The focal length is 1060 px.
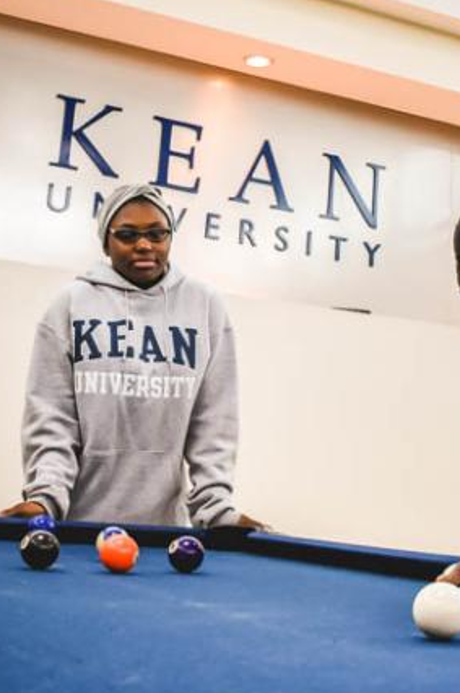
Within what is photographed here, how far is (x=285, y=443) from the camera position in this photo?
4.82 m

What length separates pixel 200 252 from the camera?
17.9 ft

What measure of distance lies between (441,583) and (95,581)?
2.14 ft

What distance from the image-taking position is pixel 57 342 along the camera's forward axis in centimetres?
338

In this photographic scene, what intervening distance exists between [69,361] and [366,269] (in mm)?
2855

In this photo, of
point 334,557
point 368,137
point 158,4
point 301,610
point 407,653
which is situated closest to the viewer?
point 407,653

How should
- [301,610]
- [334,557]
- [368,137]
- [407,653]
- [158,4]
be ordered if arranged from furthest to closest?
[368,137] > [158,4] > [334,557] > [301,610] > [407,653]

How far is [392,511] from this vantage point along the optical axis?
4.99 metres

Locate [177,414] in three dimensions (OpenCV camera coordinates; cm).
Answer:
(-16, 21, 342)

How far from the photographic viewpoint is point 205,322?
3532mm

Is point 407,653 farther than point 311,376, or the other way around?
point 311,376

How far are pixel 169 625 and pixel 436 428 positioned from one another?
380 cm

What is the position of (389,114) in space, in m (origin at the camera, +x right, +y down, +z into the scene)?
(0.93, -1.35, 6.03)

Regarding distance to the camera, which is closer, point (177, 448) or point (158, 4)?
point (177, 448)

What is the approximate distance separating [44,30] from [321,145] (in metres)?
1.63

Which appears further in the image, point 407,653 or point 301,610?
point 301,610

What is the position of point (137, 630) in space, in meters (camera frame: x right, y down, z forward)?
(-0.12, 0.36, 1.44)

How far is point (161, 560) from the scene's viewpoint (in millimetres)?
2432

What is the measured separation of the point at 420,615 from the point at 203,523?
73.1 inches

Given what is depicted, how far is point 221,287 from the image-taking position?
18.0 feet

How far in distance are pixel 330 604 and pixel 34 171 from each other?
3.72 meters

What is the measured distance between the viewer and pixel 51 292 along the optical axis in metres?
4.52

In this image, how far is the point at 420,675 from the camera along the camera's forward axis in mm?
1220
